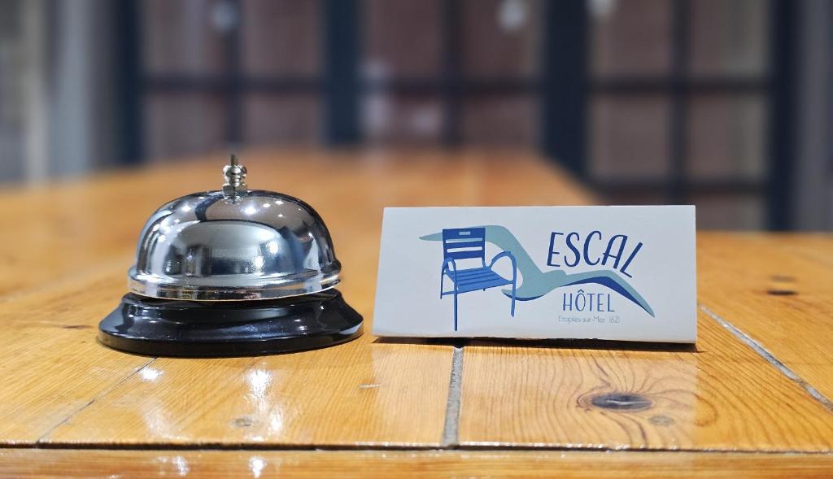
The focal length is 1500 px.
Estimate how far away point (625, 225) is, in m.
0.493
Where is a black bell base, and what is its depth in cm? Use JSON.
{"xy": [228, 327], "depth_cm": 47.7}
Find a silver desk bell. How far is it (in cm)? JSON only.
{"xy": [231, 278], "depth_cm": 47.9}
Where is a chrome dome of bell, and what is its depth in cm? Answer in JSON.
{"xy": [233, 246], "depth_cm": 48.2}
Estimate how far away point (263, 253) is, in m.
0.485
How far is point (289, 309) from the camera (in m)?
0.486
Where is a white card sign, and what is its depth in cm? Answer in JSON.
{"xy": [538, 273], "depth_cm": 49.1}
